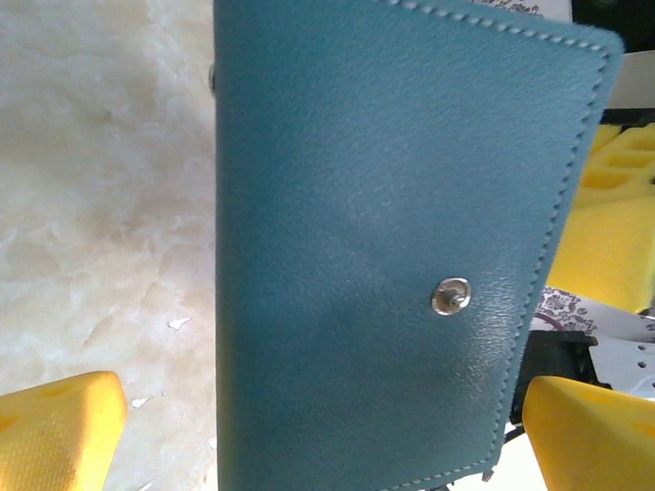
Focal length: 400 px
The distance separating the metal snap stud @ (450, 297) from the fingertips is 0.040 metres.
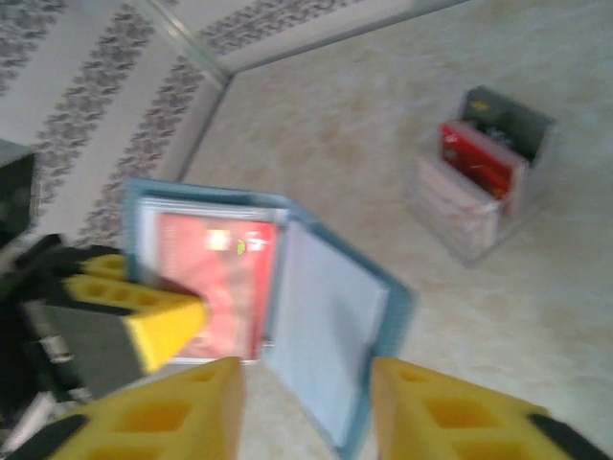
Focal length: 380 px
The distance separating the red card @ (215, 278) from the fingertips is 0.107 metres.
